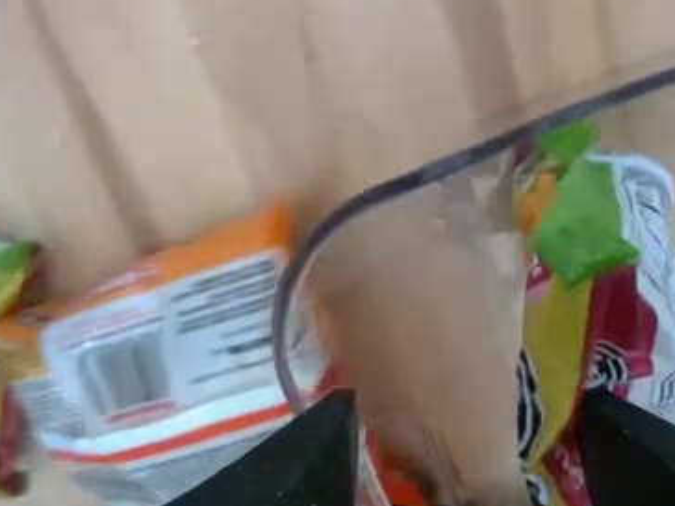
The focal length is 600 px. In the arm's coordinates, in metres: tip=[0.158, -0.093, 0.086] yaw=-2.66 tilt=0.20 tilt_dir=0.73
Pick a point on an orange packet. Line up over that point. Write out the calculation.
Orange packet: at (164, 369)
Spot straight below the gripper: (509, 246)
Offset right in the picture ≈ -0.111 m
Offset up in the picture ≈ -0.040 m
Picture right, in the arm's axes = (cos(yaw), sin(yaw)) = (cos(-2.66), sin(-2.66)) = (-0.886, -0.463)
Picture up, in the arm's axes = (-sin(yaw), cos(yaw)) = (0.463, -0.886)
Move = offset right × picture right + offset up × picture up = -0.111 × (-0.886, -0.463) + (-0.040) × (0.463, -0.886) = (0.080, 0.087) m
Goal = tip + move = (0.158, -0.093) + (0.080, 0.087) = (0.238, -0.006) m
Length of the move = √(0.080² + 0.087²) = 0.118 m
Already lined up (within 0.02 m)? 0.118 ≥ 0.02, so no
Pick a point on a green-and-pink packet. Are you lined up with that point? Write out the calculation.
Green-and-pink packet: at (599, 341)
Spot straight below the gripper: (509, 246)
Offset right in the picture ≈ 0.020 m
Offset up in the picture ≈ 0.013 m, ignoring height (the point only appears below the landing spot because of the viewpoint)
Picture right, in the arm's axes = (cos(yaw), sin(yaw)) = (cos(-2.66), sin(-2.66)) = (-0.886, -0.463)
Picture up, in the arm's axes = (-sin(yaw), cos(yaw)) = (0.463, -0.886)
Move = offset right × picture right + offset up × picture up = 0.020 × (-0.886, -0.463) + 0.013 × (0.463, -0.886) = (-0.012, -0.021) m
Goal = tip + move = (0.158, -0.093) + (-0.012, -0.021) = (0.146, -0.114) m
Length of the move = √((-0.012)² + (-0.021)²) = 0.024 m
Lined up (within 0.02 m)? 0.024 ≥ 0.02, so no
